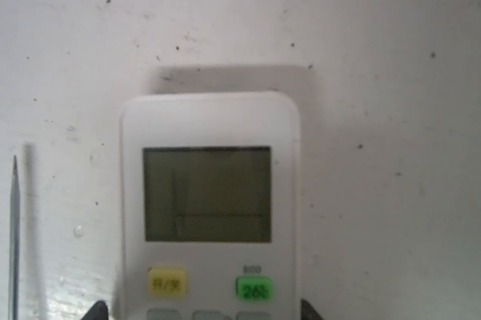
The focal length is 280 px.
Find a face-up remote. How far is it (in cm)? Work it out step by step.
Position in the image: (209, 120)
Opposite edges: (122, 248), (300, 248)
Size in the image = 300 - 122 = 178 px
Physical size ≈ 5.3 cm
Distance from the camera = focal length * physical size / size in the image = 280 * 5.3 / 178 = 8.3 cm
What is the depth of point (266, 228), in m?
0.081
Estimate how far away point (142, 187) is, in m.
0.083
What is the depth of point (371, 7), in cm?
9.0
